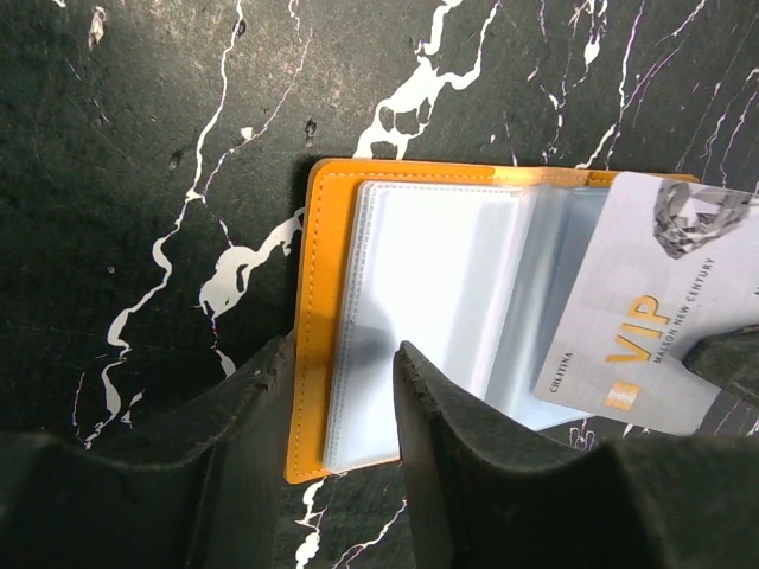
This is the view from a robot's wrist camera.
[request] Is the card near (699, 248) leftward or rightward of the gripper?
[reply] right
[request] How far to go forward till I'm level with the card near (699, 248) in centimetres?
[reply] 2
